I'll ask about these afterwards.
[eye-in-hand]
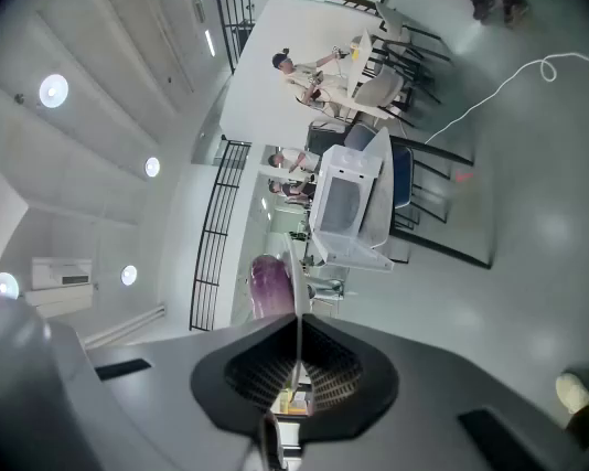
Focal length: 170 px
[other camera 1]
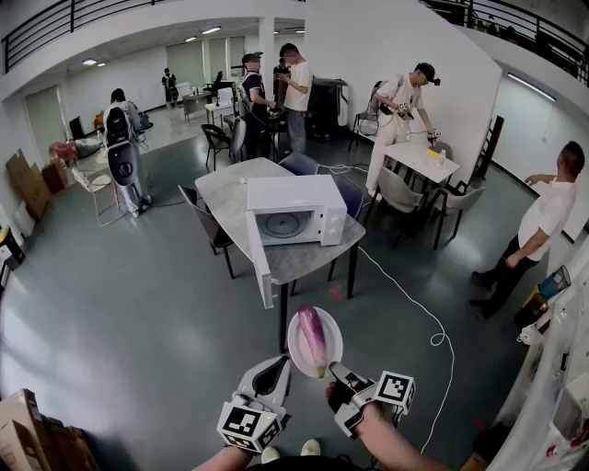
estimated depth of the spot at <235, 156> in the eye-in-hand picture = 475 cm
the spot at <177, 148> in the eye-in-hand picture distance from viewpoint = 437 cm
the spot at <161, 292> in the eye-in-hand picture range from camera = 426 cm
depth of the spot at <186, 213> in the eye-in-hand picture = 451 cm
